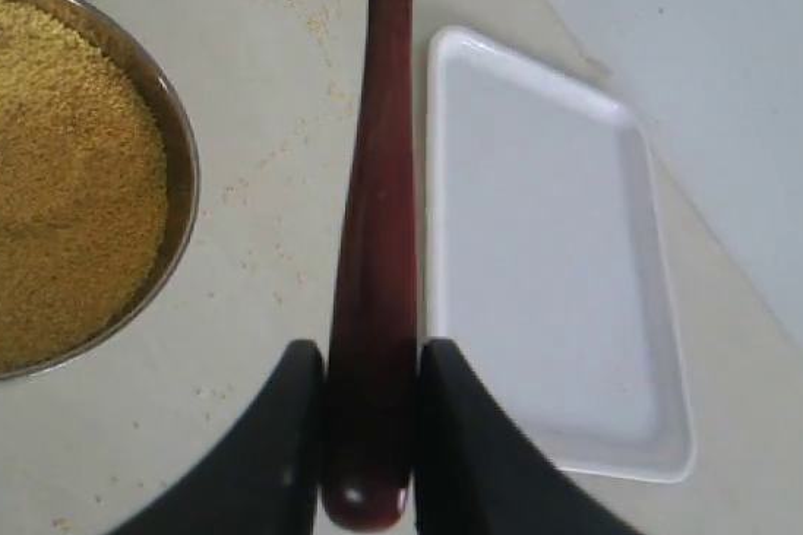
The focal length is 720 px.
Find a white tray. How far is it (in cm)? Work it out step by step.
Position in the image: (547, 288)
Endpoints: (508, 49), (574, 470)
Span in the image = sqrt((574 - 508)**2 + (470 - 49)**2) = 426 px
True span ~ 27.3 cm
Depth = focal length * true span / span in the image = 720 * 27.3 / 426 = 46.1 cm
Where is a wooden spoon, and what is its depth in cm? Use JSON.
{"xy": [372, 348], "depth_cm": 10.4}
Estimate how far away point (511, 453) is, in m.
0.083
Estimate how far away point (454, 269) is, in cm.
40.4
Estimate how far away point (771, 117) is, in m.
0.483
